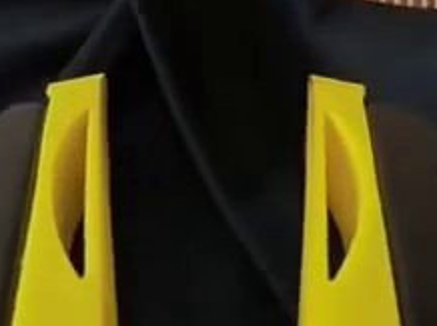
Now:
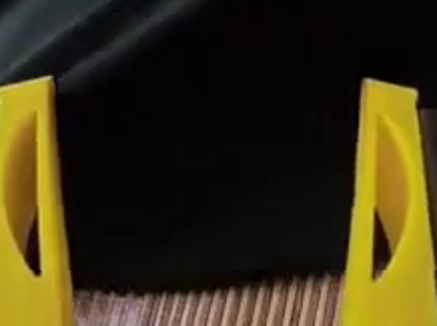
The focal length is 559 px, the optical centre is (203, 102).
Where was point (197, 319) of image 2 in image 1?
hidden
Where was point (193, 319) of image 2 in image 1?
hidden
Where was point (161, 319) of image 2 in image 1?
out of view
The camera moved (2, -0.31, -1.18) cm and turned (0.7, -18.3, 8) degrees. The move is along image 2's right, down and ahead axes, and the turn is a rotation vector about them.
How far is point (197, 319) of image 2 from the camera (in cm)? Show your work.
Same point in image 1: hidden, so can't triangulate
Estimated depth ≈ 26.7 cm
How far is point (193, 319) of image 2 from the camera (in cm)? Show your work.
Same point in image 1: hidden, so can't triangulate
Estimated depth ≈ 26.9 cm
